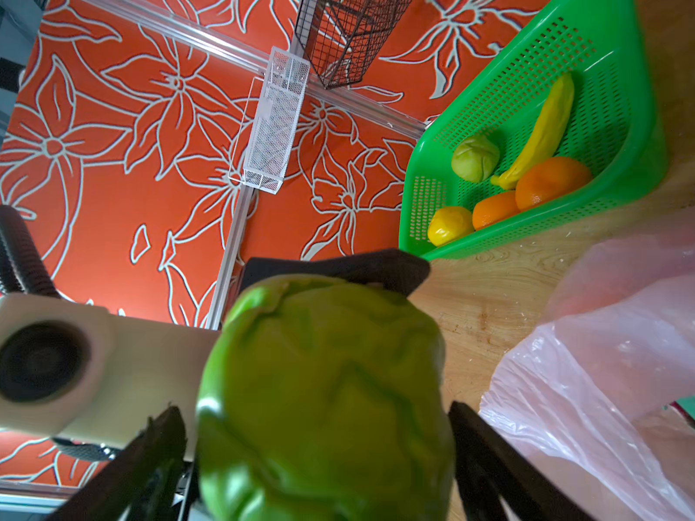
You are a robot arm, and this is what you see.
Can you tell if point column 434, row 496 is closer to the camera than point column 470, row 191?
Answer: Yes.
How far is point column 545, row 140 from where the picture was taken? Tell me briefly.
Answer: Estimated at 0.424 meters.
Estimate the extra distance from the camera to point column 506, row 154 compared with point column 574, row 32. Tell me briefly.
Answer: Just about 0.135 meters.
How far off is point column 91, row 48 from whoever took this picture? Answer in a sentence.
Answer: I'd estimate 0.593 meters.
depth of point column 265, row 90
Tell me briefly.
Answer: Somewhere near 0.601 meters.
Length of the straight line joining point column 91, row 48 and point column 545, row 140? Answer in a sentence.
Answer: It comes to 0.919 meters.
